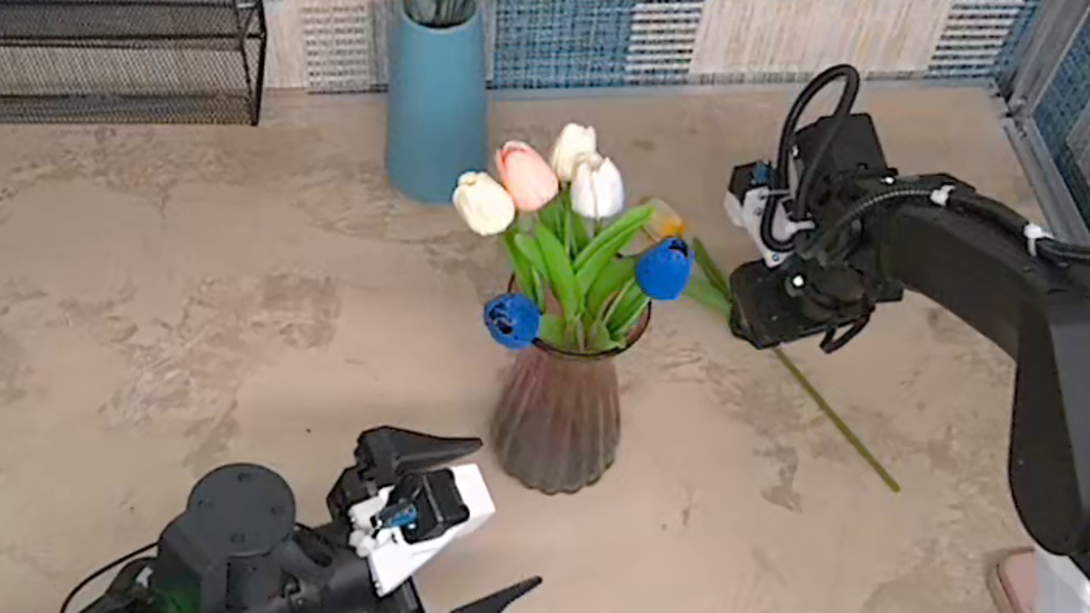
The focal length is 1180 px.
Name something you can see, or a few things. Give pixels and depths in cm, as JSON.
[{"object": "pink tulip stem", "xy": [529, 173], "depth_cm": 77.1}, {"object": "red ribbed glass vase", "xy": [558, 419], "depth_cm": 98.6}, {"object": "blue tulip stem", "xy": [515, 321], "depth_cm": 71.4}]
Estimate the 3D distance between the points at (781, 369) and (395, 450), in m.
0.459
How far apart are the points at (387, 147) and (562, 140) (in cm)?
35.8
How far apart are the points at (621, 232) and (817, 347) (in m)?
0.229
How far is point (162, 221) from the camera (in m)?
1.141
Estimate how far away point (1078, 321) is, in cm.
56.7
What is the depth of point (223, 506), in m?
0.615
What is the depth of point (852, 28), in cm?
124.6
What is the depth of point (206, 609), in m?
0.602
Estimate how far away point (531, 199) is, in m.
0.767
